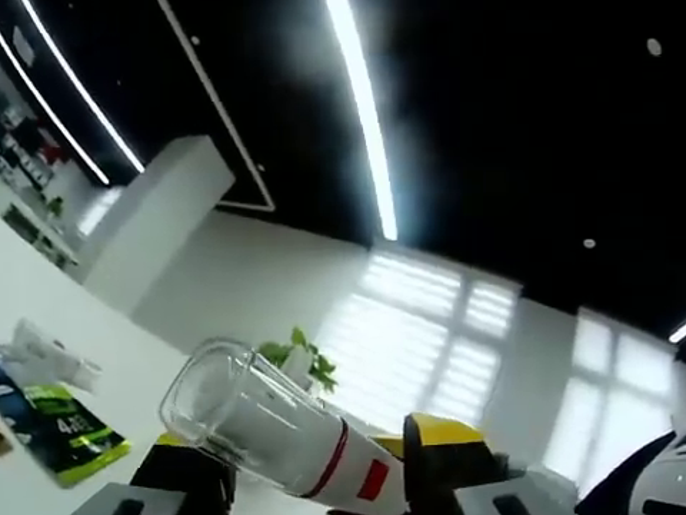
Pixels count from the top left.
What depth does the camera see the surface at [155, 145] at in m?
About 3.44 m.
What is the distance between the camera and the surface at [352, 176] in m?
I'd say 2.83 m.
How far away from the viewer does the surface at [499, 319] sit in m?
I'd estimate 2.57 m.
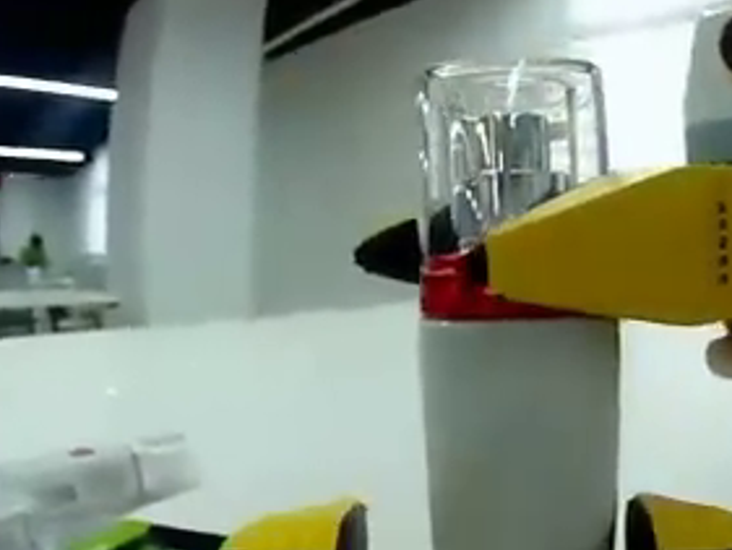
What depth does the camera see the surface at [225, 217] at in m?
About 3.00 m.
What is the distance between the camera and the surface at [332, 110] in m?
I'd say 3.69 m.
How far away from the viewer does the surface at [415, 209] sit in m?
I'd estimate 3.18 m.
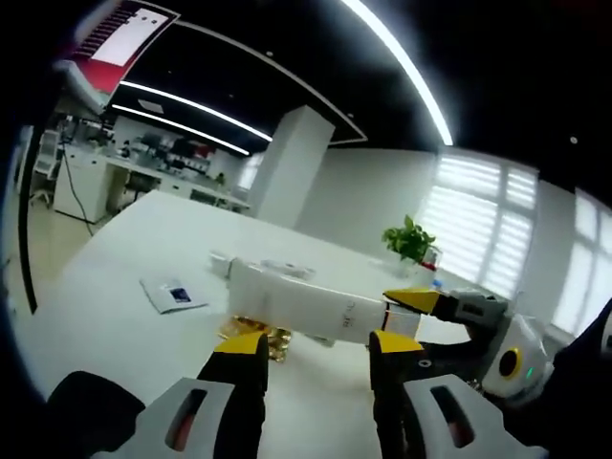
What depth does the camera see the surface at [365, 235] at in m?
About 3.07 m.
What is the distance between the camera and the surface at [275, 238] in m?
I'd say 0.79 m.
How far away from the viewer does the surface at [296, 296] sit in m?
I'd estimate 0.16 m.
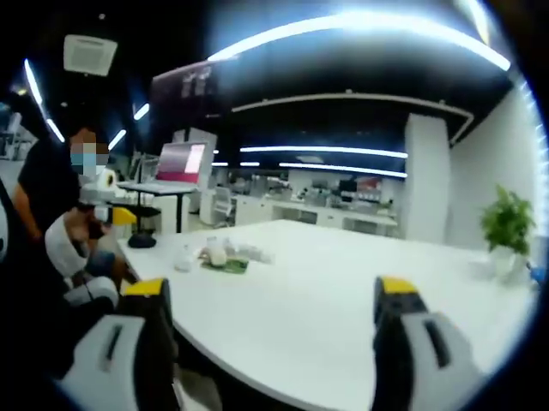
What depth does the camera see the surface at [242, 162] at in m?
About 5.17 m.
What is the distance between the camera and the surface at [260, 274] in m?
I'd say 0.43 m.
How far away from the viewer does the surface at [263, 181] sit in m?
I'd estimate 5.10 m.
